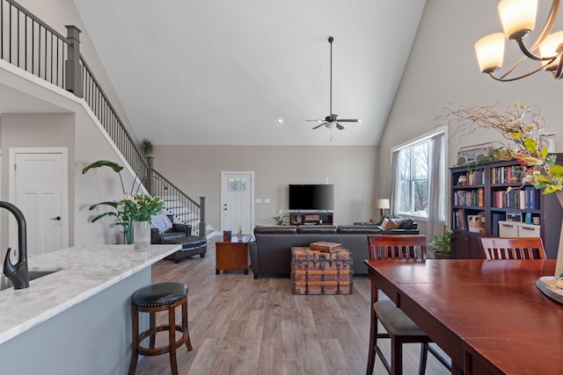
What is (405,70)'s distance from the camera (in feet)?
22.2

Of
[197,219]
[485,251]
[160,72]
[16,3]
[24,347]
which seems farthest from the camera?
[197,219]

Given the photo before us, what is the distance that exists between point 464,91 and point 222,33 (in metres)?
4.94

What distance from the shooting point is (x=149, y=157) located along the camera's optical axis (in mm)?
7715

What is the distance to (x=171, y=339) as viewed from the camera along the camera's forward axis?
2004 millimetres

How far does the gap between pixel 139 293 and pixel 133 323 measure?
21cm

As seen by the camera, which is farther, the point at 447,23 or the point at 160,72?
the point at 160,72

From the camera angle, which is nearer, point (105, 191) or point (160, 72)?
point (105, 191)

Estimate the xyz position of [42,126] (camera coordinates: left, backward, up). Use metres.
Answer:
(3.54, -4.14, 0.91)

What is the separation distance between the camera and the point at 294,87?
717 centimetres

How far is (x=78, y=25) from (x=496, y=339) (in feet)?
28.3

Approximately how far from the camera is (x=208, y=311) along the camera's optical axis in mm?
3240

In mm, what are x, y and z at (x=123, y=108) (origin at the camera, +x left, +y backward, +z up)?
(4430, -7852, 2221)

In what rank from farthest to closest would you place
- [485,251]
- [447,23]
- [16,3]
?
[447,23] > [16,3] > [485,251]

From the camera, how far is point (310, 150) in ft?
29.2

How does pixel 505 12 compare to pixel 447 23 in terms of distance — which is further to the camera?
pixel 447 23

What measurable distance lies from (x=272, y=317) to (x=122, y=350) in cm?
150

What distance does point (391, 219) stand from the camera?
5.26 metres

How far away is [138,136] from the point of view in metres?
8.60

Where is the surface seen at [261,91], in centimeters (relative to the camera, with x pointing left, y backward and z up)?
(52, -734, 251)

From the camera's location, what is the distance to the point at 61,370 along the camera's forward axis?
149 centimetres

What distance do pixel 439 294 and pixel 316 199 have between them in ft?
24.1

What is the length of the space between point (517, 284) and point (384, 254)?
798mm
